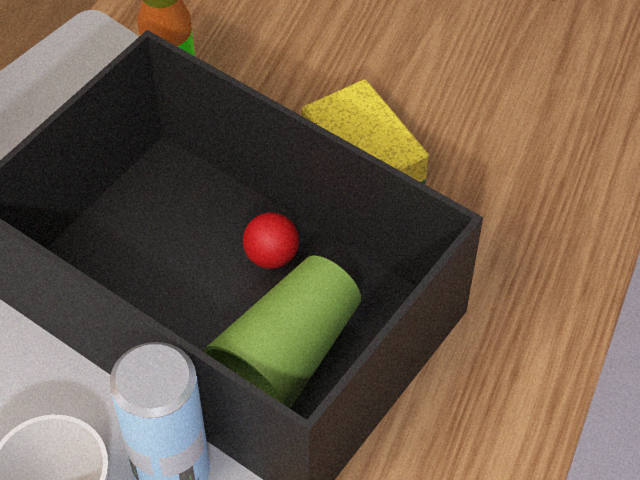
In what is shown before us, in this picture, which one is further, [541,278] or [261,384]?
[541,278]

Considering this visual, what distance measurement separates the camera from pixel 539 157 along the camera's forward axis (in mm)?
1064

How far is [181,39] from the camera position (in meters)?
1.030

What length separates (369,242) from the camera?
3.229 feet

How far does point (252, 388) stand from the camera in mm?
802

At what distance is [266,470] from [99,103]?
0.992 ft

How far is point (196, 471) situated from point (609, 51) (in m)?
0.538

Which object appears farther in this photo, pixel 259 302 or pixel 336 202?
pixel 336 202

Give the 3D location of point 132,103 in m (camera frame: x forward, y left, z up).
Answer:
(1.006, 0.146, 0.106)

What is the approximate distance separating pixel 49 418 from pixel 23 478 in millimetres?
52

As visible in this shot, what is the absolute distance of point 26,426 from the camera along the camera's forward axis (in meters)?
0.837

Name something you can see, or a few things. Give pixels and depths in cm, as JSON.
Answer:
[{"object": "ball", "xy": [270, 240], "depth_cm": 96.3}, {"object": "cup", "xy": [289, 329], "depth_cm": 88.5}]

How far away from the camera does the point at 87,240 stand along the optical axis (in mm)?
1011

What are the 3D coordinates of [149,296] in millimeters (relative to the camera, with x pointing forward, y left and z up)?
(980, 129, -43)

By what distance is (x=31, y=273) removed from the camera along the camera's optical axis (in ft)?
2.948

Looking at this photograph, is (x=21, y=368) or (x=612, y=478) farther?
(x=612, y=478)

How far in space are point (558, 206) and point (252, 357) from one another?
30.9 centimetres

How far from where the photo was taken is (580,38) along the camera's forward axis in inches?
45.00
